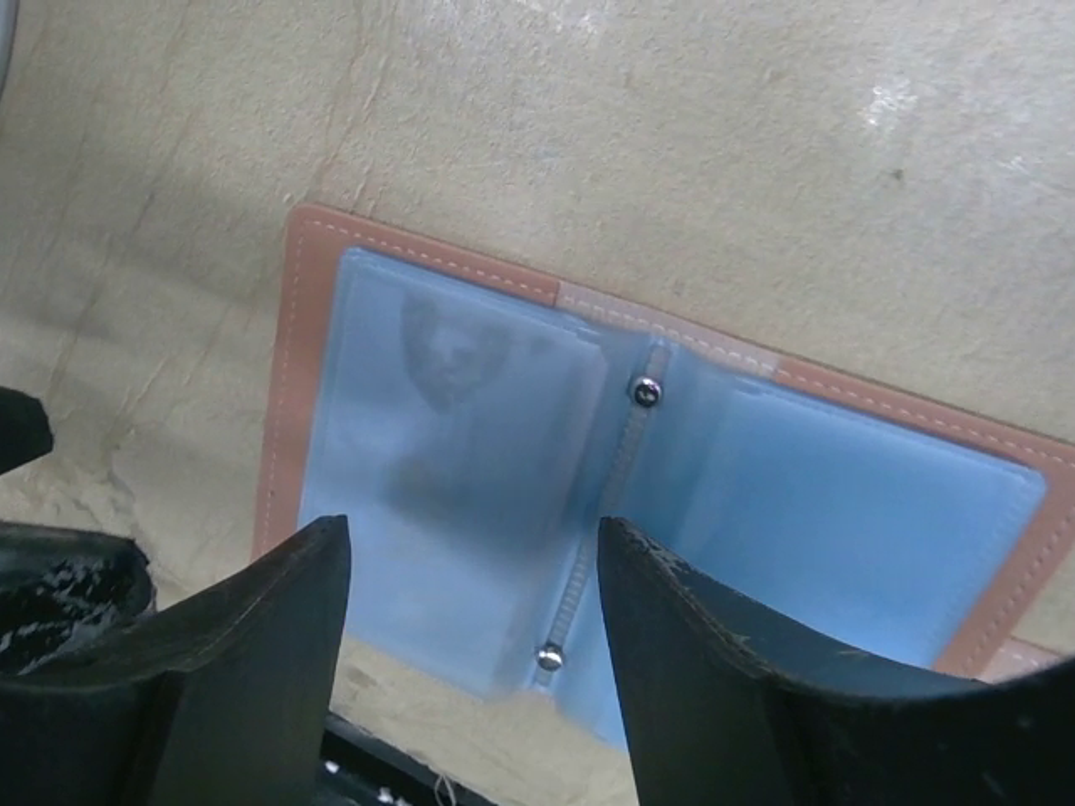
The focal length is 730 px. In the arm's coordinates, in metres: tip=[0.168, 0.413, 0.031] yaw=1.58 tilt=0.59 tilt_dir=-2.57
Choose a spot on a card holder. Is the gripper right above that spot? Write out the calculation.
Card holder: at (830, 506)
Going straight down, the gripper lands at: (496, 508)
Error right in the image: about 0.067 m
Error up in the image: about 0.011 m
Image right, in the arm's axes = (cos(yaw), sin(yaw)) = (cos(1.58), sin(1.58)) = (-0.009, 1.000)
Image up, in the arm's axes = (-sin(yaw), cos(yaw)) = (-1.000, -0.009)
Move = error right * image right + error up * image up = 0.067 * (-0.009, 1.000) + 0.011 * (-1.000, -0.009) = (-0.012, 0.067) m
New position = tip + move = (0.168, 0.413) + (-0.012, 0.067) = (0.156, 0.480) m
Distance to move = sqrt((-0.012)^2 + 0.067^2) = 0.068 m
Lined up (within 0.02 m)? 0.068 >= 0.02, so no
